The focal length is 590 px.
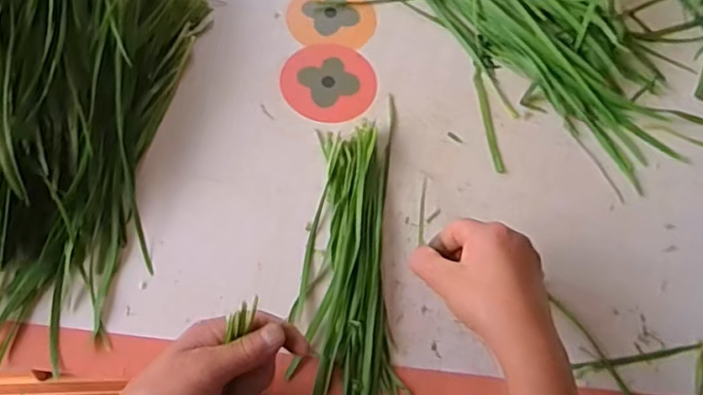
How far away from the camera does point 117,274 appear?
0.455 metres

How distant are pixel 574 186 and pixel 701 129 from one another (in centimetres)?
15.3

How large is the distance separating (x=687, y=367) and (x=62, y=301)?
48.9 cm

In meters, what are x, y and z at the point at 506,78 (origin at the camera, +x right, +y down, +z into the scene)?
(0.152, -0.118, 0.615)

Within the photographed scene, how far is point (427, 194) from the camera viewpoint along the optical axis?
1.753ft

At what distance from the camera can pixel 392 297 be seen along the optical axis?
481 mm

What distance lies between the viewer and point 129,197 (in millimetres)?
482

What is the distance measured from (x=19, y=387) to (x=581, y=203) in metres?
1.003

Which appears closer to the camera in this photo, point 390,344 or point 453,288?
point 453,288

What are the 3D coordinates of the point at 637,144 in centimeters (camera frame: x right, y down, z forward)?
(26.6, -4.8, 59.5)

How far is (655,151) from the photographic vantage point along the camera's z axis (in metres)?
0.594

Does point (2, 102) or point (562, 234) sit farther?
point (562, 234)

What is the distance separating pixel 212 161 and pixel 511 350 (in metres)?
0.297

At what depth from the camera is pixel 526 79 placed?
611 millimetres

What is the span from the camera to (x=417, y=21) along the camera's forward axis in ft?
2.107

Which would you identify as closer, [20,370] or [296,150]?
[296,150]

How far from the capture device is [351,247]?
48.8cm

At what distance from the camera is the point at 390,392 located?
1.452 ft

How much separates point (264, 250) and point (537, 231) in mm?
238

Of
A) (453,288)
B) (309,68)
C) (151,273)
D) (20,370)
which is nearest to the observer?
(453,288)

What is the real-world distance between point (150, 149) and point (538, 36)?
39.6 cm

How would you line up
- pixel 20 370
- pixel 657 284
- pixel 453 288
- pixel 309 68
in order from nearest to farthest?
pixel 453 288 < pixel 657 284 < pixel 309 68 < pixel 20 370

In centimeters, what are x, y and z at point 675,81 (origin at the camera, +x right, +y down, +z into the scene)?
(32.2, -11.5, 64.4)
